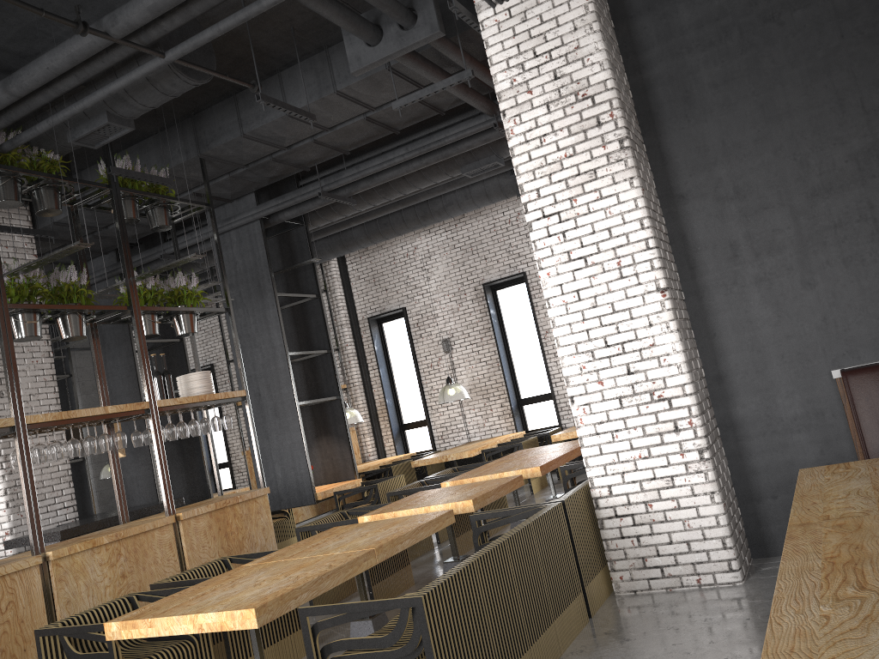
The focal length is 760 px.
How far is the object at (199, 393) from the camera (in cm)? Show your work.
Edges: (179, 393), (214, 393)
True size: about 35.2 cm
Size in pixels = 214 - 179 = 35 px
Depth = focal length * true size / size in pixels = 760 * 35.2 / 35 = 764.3 cm
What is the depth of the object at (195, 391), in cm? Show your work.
Edges: (178, 392), (215, 392)
True size: about 36.1 cm
Size in pixels = 215 - 178 = 37 px
Depth = focal length * true size / size in pixels = 760 * 36.1 / 37 = 741.5 cm
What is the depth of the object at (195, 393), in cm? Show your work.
Edges: (179, 393), (214, 393)
True size: about 35.2 cm
Size in pixels = 214 - 179 = 35 px
Depth = focal length * true size / size in pixels = 760 * 35.2 / 35 = 764.3 cm
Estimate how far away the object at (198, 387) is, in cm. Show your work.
Edges: (178, 388), (213, 387)
True size: about 35.1 cm
Size in pixels = sqrt((213 - 178)^2 + (388 - 387)^2) = 35 px
Depth = focal length * true size / size in pixels = 760 * 35.1 / 35 = 762.2 cm
